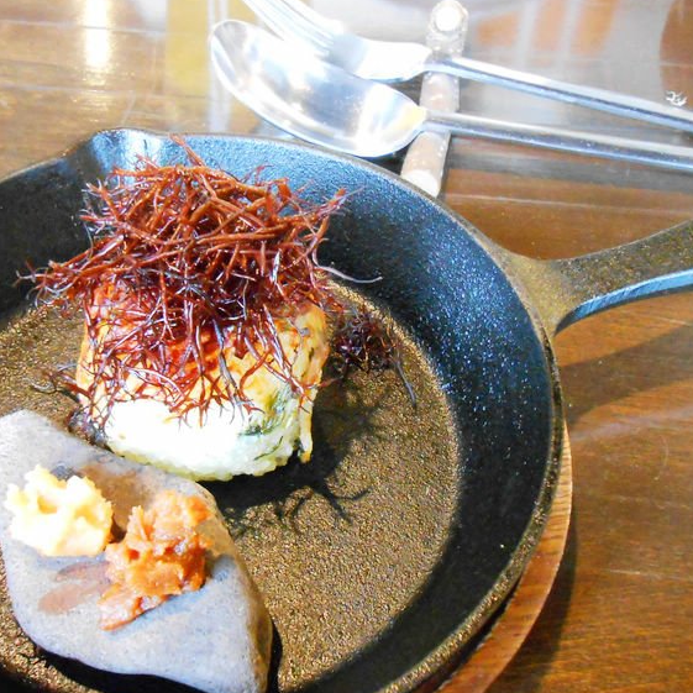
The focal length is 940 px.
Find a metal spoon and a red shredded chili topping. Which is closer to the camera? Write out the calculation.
Metal spoon: at (403, 120), depth ≈ 31.6 cm
Red shredded chili topping: at (192, 281), depth ≈ 21.3 cm
Compare the depths: 21.3 < 31.6
Closer to the camera: red shredded chili topping
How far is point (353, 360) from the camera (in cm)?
25.3
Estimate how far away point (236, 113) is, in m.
0.341
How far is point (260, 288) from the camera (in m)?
0.221
